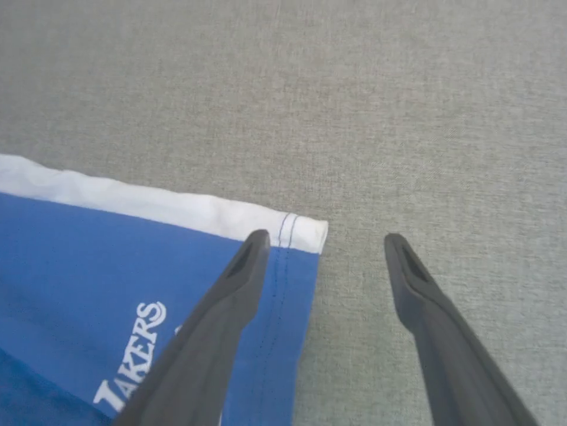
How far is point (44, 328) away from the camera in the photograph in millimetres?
142

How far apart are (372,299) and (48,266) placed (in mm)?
158

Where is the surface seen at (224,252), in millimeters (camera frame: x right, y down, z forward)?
(-28, 19, 142)

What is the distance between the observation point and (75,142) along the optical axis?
0.568ft

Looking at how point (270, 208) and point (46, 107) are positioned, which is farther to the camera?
point (46, 107)

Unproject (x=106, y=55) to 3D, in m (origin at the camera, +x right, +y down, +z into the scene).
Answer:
(-0.108, -0.096, 0.185)

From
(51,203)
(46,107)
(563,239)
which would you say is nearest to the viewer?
(563,239)

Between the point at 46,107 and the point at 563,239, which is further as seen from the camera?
the point at 46,107

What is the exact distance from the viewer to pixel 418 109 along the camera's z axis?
0.492 feet

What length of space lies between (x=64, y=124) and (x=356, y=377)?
0.208 metres

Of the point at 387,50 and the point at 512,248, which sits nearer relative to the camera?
the point at 512,248

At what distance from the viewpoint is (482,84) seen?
149 millimetres

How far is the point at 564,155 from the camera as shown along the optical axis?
0.440ft

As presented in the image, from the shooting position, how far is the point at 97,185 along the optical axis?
0.519 ft

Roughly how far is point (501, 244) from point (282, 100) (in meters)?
0.134

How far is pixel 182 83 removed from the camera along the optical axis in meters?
0.173

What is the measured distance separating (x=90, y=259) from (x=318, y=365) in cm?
12.0

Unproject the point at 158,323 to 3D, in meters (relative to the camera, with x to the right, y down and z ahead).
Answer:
(-0.057, 0.050, 0.139)

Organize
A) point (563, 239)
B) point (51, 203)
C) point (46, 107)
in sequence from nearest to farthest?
point (563, 239) < point (51, 203) < point (46, 107)

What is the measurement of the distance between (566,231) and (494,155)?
0.050m

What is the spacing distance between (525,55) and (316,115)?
128 mm

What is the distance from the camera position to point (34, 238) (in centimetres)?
15.5

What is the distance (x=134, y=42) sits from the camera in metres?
0.185
